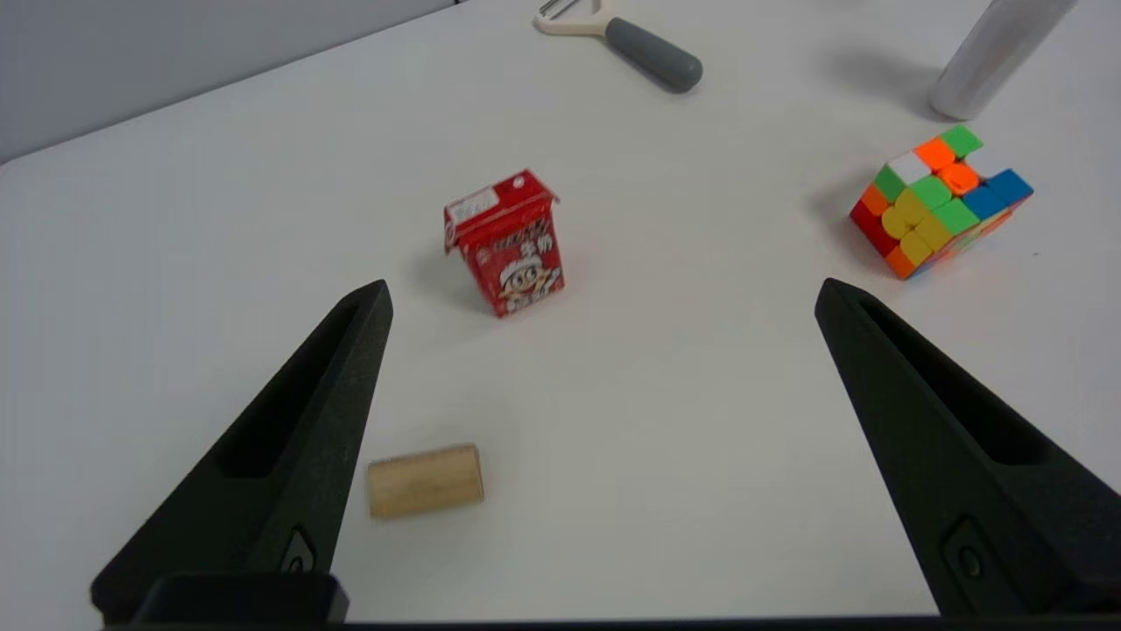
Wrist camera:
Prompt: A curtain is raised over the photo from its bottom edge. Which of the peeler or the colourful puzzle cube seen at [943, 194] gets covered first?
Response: The colourful puzzle cube.

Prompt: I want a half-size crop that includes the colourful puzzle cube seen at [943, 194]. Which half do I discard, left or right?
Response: Left.

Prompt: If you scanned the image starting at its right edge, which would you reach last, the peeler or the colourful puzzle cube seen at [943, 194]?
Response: The peeler.

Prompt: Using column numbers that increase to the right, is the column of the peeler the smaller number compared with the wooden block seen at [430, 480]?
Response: No.

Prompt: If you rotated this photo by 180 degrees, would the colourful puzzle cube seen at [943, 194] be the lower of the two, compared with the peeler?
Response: No.

